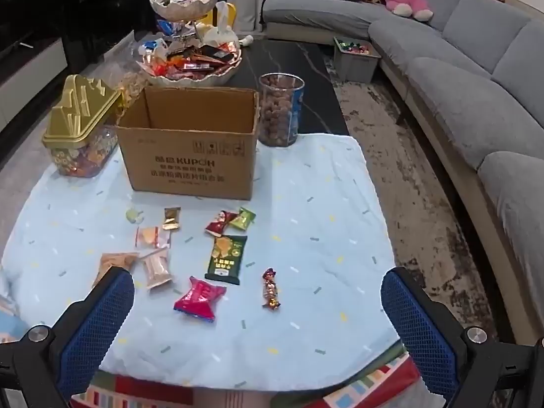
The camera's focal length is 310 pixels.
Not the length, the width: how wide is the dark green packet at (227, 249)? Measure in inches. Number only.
1.9
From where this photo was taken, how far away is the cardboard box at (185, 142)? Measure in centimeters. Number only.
47.2
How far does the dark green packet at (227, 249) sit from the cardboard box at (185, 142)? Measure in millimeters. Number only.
181
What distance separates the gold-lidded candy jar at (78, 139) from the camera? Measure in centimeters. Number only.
51.9
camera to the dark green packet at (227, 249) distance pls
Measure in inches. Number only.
18.6
